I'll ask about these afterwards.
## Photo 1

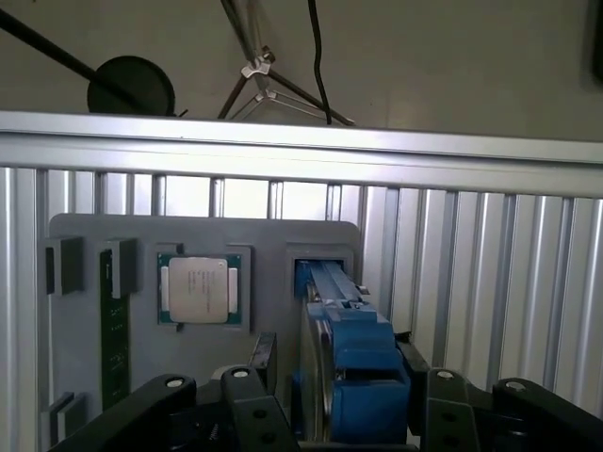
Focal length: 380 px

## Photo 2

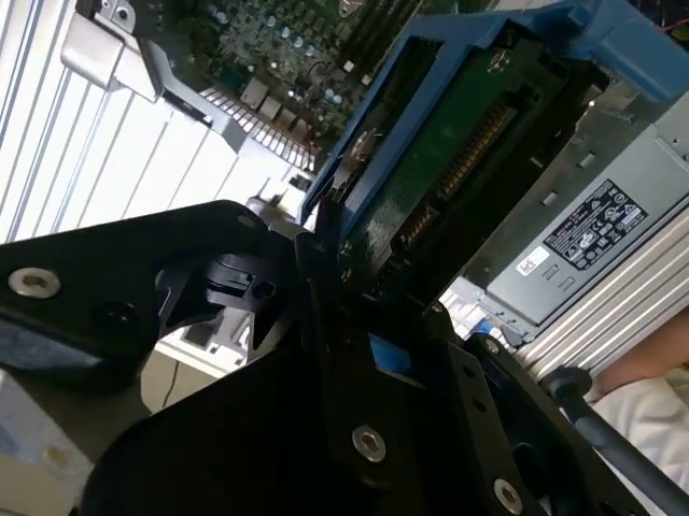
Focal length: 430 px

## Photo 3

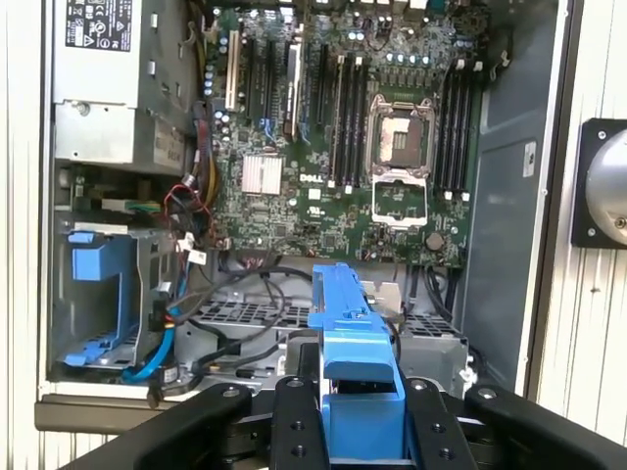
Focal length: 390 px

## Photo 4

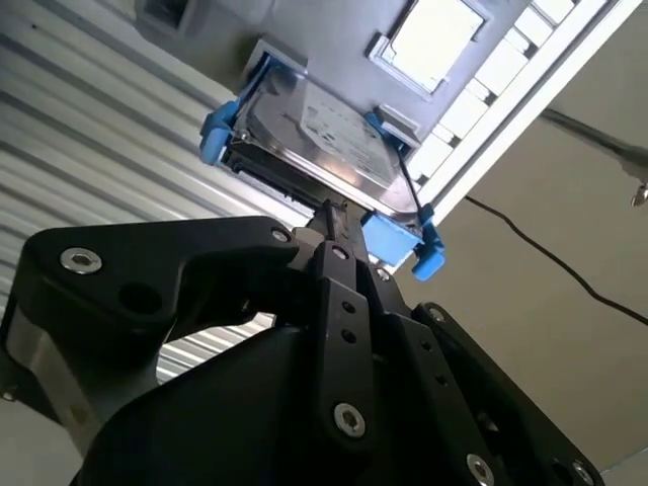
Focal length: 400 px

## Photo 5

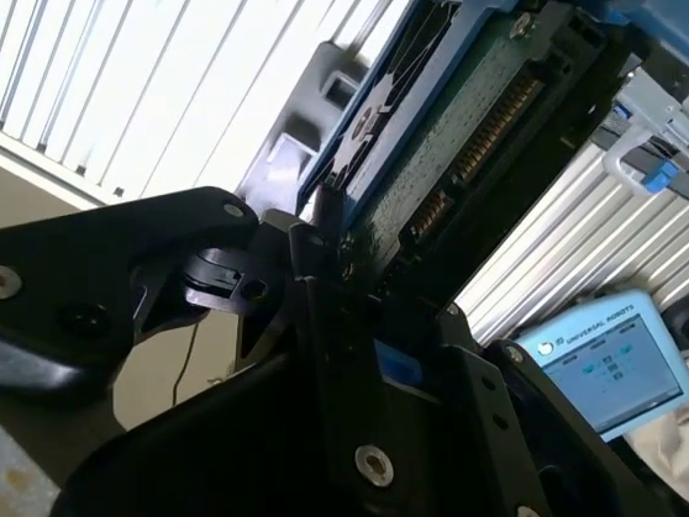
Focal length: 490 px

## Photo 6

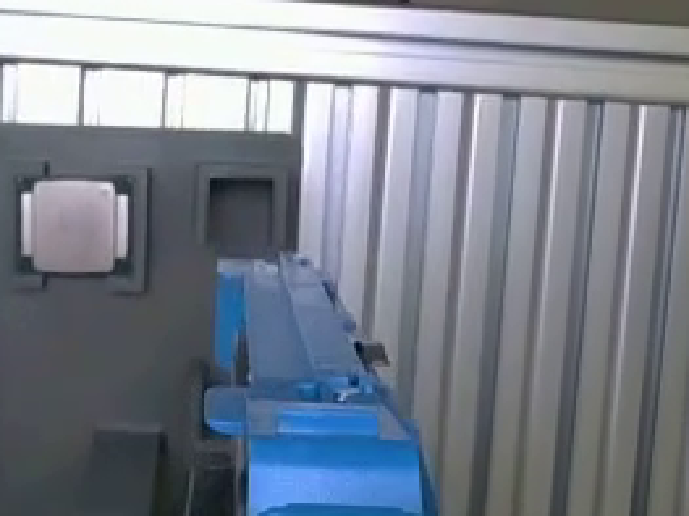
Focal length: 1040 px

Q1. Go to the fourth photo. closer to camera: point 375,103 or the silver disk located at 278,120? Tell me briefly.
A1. The silver disk located at 278,120 is closer to the camera.

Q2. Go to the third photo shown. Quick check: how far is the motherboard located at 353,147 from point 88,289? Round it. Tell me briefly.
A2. It comes to 13 inches.

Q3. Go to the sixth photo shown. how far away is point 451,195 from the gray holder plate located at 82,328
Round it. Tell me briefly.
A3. 7 inches

